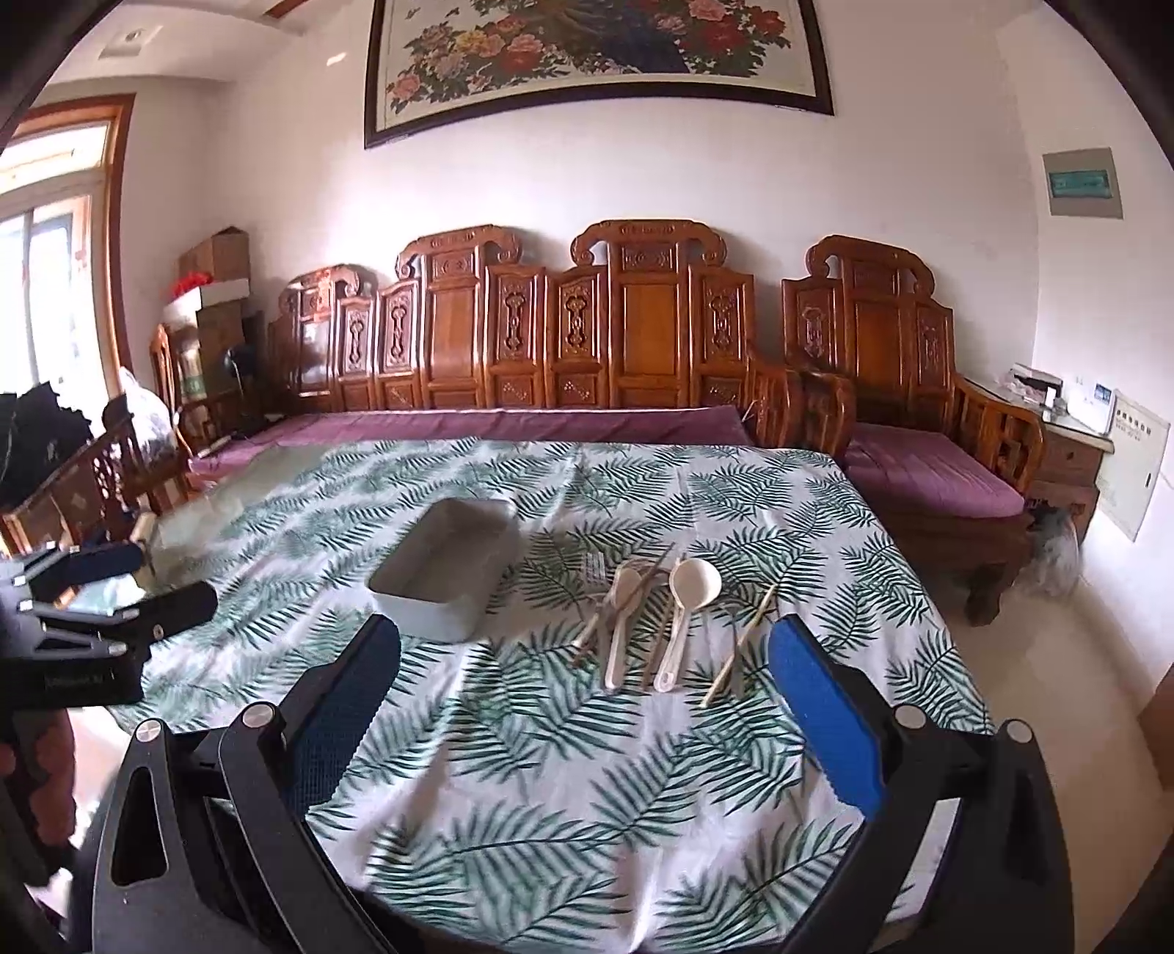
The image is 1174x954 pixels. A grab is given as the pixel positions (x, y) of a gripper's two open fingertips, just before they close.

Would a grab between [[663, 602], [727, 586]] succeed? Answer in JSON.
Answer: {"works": true}

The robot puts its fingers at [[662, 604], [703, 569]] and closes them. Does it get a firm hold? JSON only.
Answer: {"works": true}

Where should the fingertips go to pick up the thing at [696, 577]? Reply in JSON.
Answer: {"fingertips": [[668, 576], [719, 607]]}

